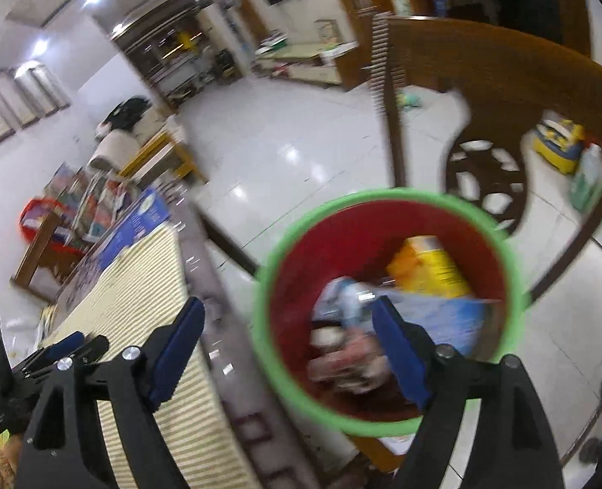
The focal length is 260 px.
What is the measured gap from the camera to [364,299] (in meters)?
0.29

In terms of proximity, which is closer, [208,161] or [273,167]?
[273,167]

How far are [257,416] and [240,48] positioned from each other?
5134 millimetres

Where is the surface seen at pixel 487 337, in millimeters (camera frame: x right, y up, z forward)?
(146, -74, 153)

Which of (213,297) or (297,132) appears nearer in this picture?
(213,297)

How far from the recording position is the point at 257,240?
145.9 centimetres

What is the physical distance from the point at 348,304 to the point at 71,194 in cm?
171.3

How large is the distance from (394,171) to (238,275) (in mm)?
1040

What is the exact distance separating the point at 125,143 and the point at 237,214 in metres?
1.87

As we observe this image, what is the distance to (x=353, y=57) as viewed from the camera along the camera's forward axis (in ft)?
6.16

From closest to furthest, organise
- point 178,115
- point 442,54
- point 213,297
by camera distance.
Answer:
point 442,54, point 213,297, point 178,115

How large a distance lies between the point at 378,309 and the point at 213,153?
8.603ft

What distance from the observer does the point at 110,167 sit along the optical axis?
63.58 inches

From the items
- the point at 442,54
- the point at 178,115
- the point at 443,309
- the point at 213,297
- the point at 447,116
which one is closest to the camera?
the point at 443,309

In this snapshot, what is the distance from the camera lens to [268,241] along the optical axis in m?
1.42

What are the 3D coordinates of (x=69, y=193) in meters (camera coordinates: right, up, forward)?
(-1.423, 0.296, 1.086)

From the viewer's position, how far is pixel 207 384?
0.26 meters

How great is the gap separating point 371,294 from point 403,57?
0.33 m

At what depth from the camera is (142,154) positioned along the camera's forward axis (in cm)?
167.7

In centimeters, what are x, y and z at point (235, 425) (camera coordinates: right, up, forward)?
(-6.8, -19.8, 22.4)

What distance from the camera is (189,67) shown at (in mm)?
4427

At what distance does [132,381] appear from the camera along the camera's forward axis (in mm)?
62
